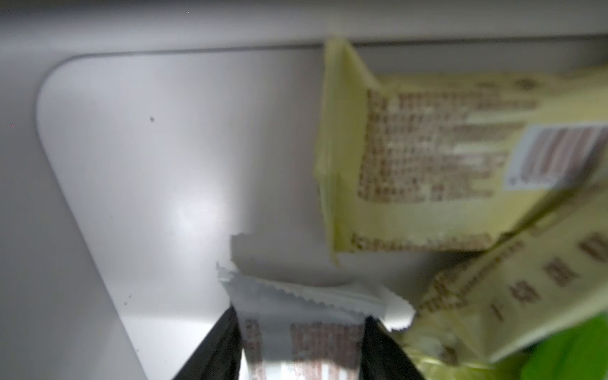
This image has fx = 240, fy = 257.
Please tell me the depth of the white packet at pixel 303,317 as seen from the camera. Answer in a sentence. From the viewpoint of this photo, the white packet at pixel 303,317 is 8.0 centimetres away.
Need depth of the spot at pixel 419,269 from the camera. Answer in a sentence. The camera sees the spot at pixel 419,269 at a depth of 8.5 centimetres.
What's the distance from my viewpoint to the spot at pixel 350,268? Answer in a sentence. The spot at pixel 350,268 has a depth from the camera of 8.5 centimetres.
between the spot at pixel 211,294 and the spot at pixel 66,73 which is further from camera
Answer in a sentence. Comparing the spot at pixel 66,73 and the spot at pixel 211,294, the more distant object is the spot at pixel 211,294.
